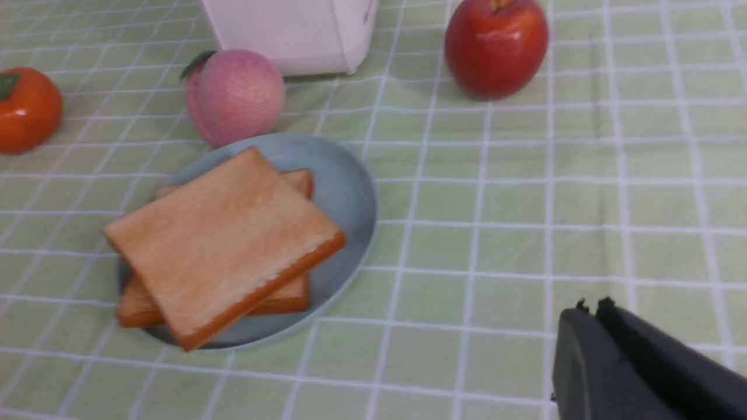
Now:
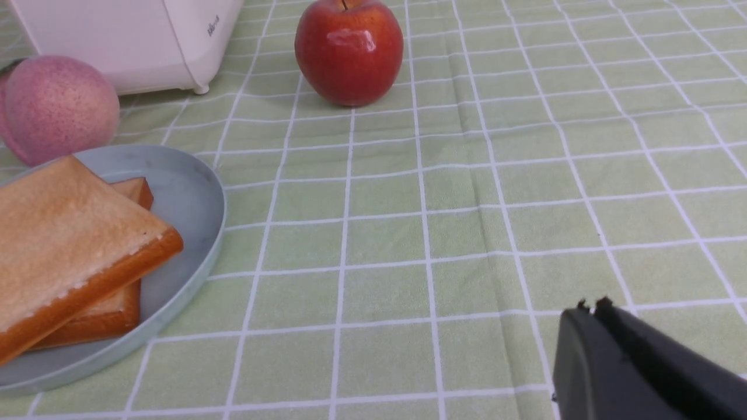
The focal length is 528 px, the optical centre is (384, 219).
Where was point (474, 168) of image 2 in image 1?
[602, 182]
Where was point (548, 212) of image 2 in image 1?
[669, 240]
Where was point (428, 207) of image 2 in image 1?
[554, 221]
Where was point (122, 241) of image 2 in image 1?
[300, 240]
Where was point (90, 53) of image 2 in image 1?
[261, 43]
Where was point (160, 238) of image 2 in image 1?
[331, 239]
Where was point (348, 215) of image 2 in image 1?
[479, 221]
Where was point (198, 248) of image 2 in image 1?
[353, 240]
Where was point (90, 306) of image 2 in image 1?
[277, 291]
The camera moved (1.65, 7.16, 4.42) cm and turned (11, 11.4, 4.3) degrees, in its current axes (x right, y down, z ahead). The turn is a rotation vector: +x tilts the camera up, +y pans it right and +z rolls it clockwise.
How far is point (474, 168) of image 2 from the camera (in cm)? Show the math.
Match in image 1: (602, 182)
Lens distortion: small
Without the rotation = (602, 182) rotated by (-11, -11.4, -4.3) degrees = (488, 272)
Shift in y = 272 - 168 = 104 px
Pixels from centre = 272 - 219 = 53 px
Depth = (focal length * move down - pixels from centre * move ahead) / shift = (528 * 7.16 - 53 * 4.42) / 104 = (3780.48 - 234.26) / 104 = 3546.22 / 104 = 34.1 cm
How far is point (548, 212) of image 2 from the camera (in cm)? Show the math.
Match in image 1: (669, 240)
Lens distortion: small
Without the rotation = (669, 240) rotated by (-11, -11.4, -4.3) degrees = (554, 321)
Shift in y = 321 - 212 = 109 px
Pixels from centre = 321 - 219 = 102 px
Depth = (focal length * move down - pixels from centre * move ahead) / shift = (528 * 7.16 - 102 * 4.42) / 109 = (3780.48 - 450.84) / 109 = 3329.64 / 109 = 30.5 cm
